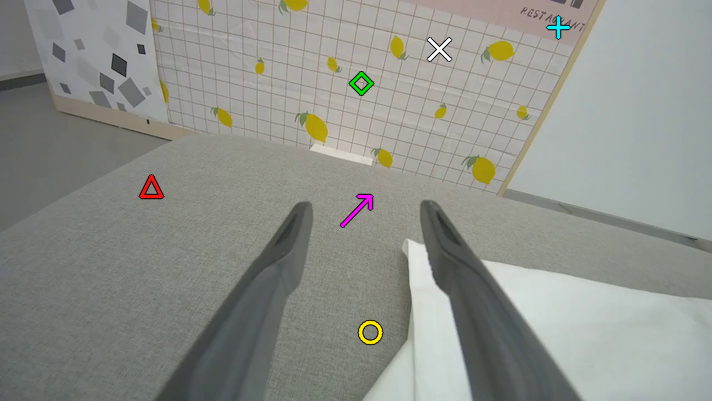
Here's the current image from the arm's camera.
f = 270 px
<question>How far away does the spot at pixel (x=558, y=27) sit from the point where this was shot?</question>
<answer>about 27.2 inches</answer>
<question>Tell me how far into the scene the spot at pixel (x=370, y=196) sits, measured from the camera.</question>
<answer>about 14.3 inches</answer>
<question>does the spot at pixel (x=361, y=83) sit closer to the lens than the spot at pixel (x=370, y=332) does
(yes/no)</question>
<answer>no</answer>
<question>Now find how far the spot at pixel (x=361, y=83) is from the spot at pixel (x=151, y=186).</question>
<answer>about 26.8 inches</answer>
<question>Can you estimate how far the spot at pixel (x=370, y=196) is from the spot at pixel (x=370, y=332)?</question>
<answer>about 7.3 inches</answer>
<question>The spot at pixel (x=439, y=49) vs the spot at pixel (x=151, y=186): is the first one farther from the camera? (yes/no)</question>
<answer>yes</answer>
